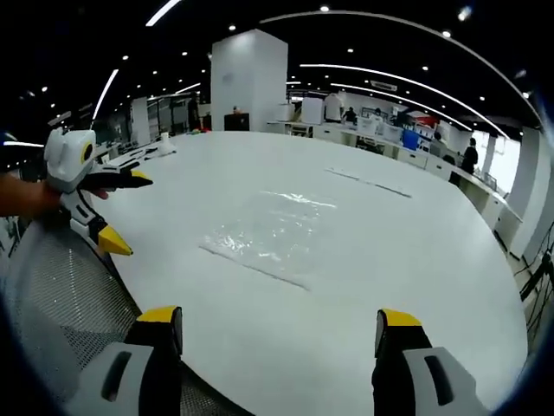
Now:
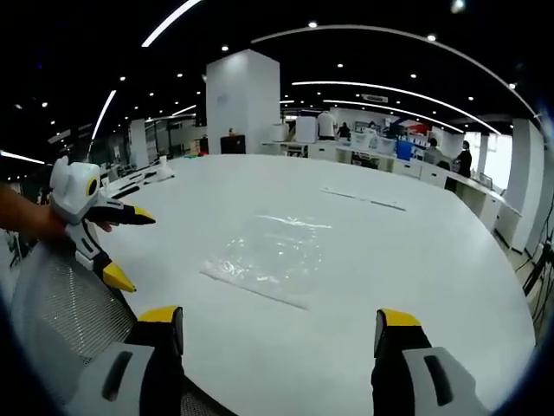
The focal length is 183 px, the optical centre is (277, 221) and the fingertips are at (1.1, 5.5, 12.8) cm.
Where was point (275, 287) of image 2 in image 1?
[276, 265]
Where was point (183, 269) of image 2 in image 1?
[181, 243]
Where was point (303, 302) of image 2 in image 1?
[305, 281]
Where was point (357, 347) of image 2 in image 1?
[358, 334]
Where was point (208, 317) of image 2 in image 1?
[206, 296]
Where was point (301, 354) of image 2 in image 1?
[302, 337]
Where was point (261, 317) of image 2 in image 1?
[262, 296]
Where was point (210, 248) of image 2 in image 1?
[210, 223]
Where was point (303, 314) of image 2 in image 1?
[304, 294]
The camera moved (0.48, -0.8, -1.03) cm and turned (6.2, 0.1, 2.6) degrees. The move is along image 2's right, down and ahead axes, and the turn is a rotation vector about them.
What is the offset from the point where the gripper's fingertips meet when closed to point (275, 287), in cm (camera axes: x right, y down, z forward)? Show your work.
In image 1: (276, 265)
Lens distortion: small
Corrected for the turn = (276, 265) rotated by (-6.2, -0.1, -2.6) degrees = (278, 287)
Shift in x = 278 - 275 = 3 px, too small to triangulate
Depth ≈ 23.8 cm
Right of the camera ≈ -0.2 cm
Down from the camera ≈ 9.0 cm
Offset = (right, down, depth) - fingertips = (-0.2, 9.0, 23.8) - (1.1, 5.5, 12.8) = (-1.3, 3.5, 11.0) cm
Would closing now pinch that exact spot? no
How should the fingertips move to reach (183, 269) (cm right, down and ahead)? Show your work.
In image 1: (181, 243)
Lens distortion: too large to triangulate
Depth ≈ 26.0 cm
Right of the camera ≈ -15.2 cm
Down from the camera ≈ 7.8 cm
Offset = (right, down, depth) - fingertips = (-15.2, 7.8, 26.0) - (1.1, 5.5, 12.8) = (-16.3, 2.3, 13.2) cm
Would closing now pinch that exact spot? no
